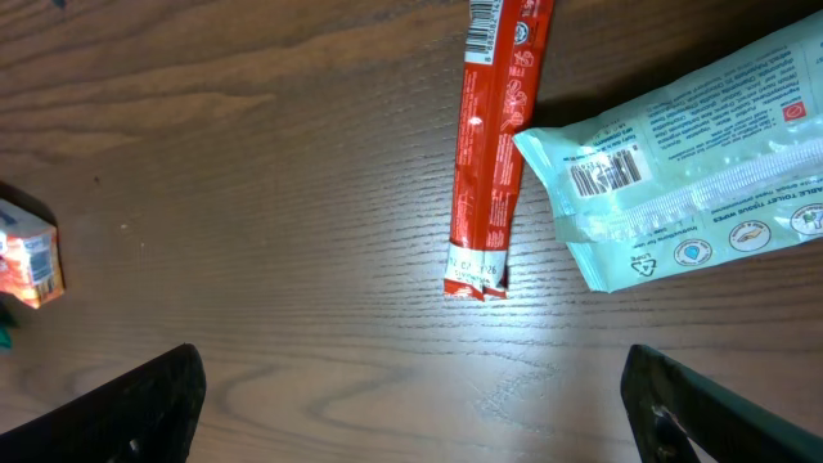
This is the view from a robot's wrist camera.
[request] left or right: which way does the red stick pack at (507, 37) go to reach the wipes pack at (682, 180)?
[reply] right
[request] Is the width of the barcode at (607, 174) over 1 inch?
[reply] no
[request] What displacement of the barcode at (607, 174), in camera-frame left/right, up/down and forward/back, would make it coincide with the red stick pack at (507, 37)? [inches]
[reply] 1.5 inches to the left / 2.0 inches up / 0.0 inches forward
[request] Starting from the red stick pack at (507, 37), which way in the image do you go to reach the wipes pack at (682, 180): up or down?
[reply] down
